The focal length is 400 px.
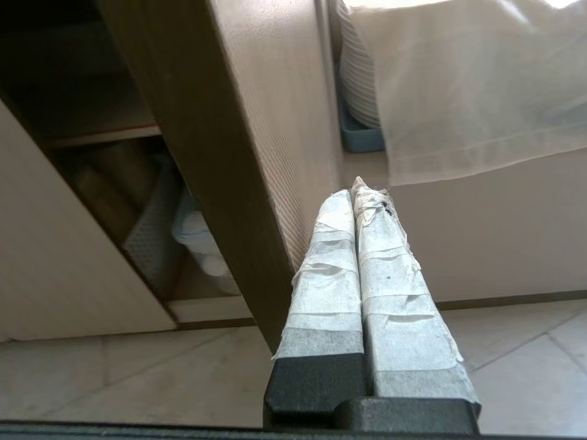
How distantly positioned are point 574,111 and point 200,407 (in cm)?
88.0

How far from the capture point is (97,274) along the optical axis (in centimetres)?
79.2

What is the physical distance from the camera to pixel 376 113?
0.61 m

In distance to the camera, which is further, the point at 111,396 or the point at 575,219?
the point at 111,396

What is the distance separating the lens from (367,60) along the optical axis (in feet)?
1.83

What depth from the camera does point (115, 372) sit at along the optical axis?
0.95 meters

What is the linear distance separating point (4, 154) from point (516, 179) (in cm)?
77.7

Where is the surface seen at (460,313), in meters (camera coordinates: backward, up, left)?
(-0.879, -0.217, -0.387)

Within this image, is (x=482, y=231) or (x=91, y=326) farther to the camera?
(x=91, y=326)

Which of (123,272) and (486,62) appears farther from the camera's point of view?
(123,272)

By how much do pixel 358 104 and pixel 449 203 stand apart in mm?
226

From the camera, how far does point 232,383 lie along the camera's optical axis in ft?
2.85

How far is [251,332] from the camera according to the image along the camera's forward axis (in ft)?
3.11

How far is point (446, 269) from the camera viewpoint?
2.531ft

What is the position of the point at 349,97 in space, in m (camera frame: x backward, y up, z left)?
(-0.623, 0.196, -0.090)

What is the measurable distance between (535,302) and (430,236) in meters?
0.38

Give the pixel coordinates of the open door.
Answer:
(245, 159)

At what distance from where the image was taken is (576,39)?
1.589 feet
